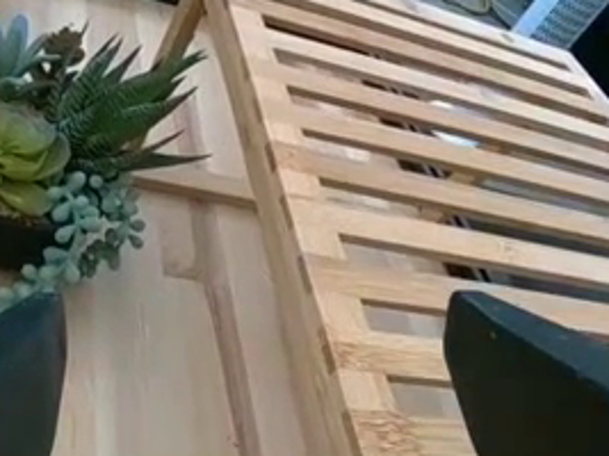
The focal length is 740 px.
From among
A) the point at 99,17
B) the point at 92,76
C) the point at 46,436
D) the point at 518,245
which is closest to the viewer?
the point at 46,436

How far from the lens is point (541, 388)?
0.088 m

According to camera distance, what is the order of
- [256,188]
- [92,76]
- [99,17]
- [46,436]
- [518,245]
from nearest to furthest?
[46,436], [256,188], [518,245], [92,76], [99,17]

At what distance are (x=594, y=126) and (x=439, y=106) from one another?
0.365 ft

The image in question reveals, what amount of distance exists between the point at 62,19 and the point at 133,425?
0.343 metres

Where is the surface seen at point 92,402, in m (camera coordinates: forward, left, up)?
(0.350, 0.104, -0.085)

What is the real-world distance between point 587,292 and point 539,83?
16.4 centimetres

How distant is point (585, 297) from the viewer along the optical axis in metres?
0.308

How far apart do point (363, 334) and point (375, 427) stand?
31mm

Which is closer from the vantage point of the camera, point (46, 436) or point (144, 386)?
point (46, 436)

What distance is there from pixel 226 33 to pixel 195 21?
2.83 inches

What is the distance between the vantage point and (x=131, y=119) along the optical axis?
1.135 ft

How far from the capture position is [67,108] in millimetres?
347

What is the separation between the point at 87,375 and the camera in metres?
0.358

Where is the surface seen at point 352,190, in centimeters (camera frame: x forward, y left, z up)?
(27.4, -1.6, 1.4)

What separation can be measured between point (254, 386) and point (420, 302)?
0.184 meters

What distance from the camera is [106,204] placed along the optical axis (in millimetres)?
354

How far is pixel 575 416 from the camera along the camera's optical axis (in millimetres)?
82

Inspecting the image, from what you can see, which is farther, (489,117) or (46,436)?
(489,117)

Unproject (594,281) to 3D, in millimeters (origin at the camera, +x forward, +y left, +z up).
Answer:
(307, -109, -20)

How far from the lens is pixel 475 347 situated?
0.333 ft

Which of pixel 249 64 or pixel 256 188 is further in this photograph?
pixel 249 64

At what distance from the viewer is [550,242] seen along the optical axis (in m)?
0.336
